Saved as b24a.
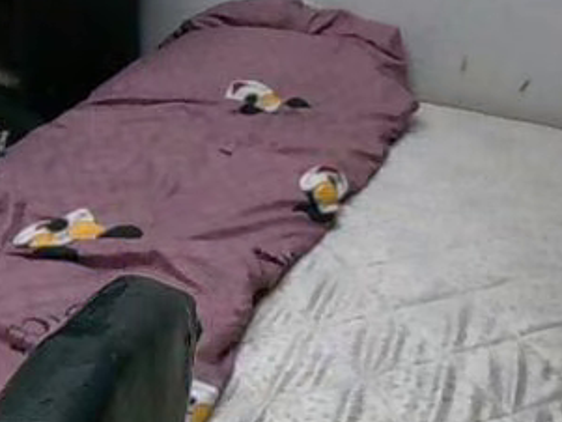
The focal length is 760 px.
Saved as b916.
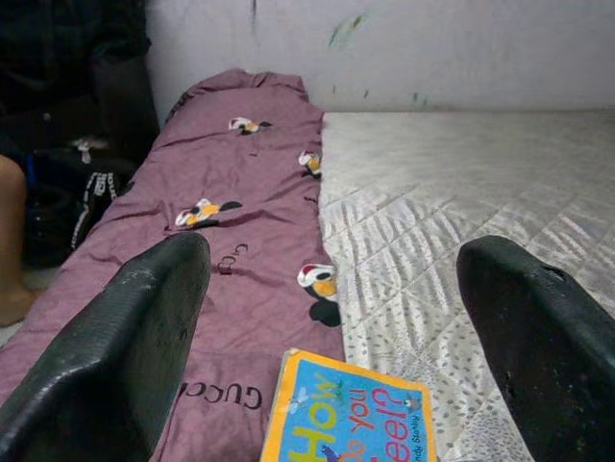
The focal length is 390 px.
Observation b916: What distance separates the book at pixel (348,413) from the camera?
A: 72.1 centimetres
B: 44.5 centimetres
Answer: B
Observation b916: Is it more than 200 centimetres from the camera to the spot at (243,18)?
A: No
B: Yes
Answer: A
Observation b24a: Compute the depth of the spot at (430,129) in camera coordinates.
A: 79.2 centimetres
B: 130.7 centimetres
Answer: B
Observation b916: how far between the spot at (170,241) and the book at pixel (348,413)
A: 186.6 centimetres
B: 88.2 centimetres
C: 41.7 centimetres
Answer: C
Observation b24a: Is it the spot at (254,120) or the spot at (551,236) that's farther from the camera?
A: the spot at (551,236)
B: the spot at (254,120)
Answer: B
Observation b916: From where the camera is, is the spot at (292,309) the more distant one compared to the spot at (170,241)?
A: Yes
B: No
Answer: A
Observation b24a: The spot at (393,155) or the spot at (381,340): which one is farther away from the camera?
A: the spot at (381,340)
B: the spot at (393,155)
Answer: B
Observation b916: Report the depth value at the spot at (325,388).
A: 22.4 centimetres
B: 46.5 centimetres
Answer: B
